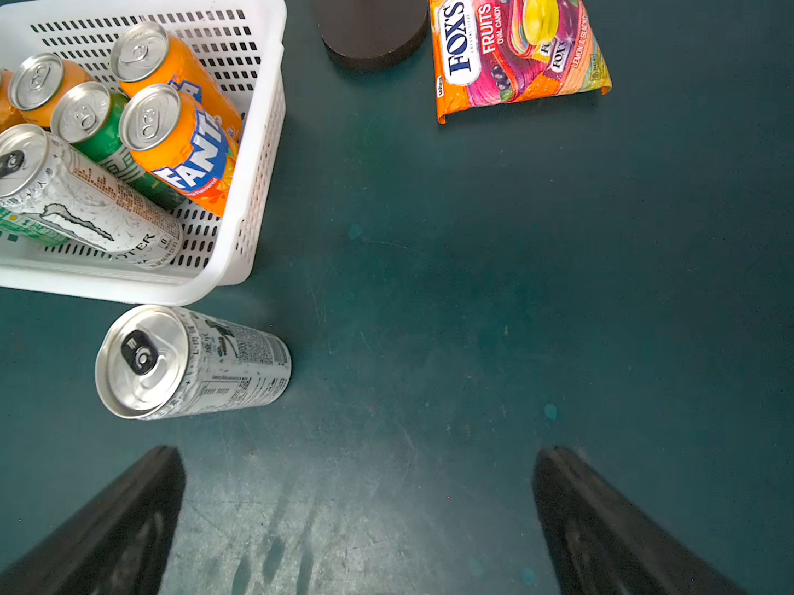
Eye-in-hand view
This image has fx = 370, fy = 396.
If arms enter from the left and right edges of the photo and the nearer arm always does the grasp, should the right arm take the white perforated basket at (228,20)? Answer in JSON. -> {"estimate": "no"}
Assuming x increases rightward, does the orange aluminium Fanta can at (177,141) have a larger x-coordinate than the image's centre pixel? Answer in JSON. -> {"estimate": "no"}
